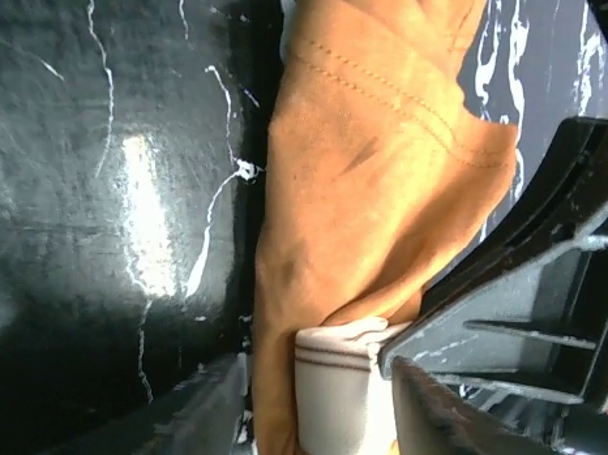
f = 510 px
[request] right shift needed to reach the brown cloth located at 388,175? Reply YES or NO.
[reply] YES
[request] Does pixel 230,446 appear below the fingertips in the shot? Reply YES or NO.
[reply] YES.
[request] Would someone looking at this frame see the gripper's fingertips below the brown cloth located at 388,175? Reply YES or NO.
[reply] YES.
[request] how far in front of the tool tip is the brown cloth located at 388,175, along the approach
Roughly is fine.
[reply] Looks like 0.04 m.
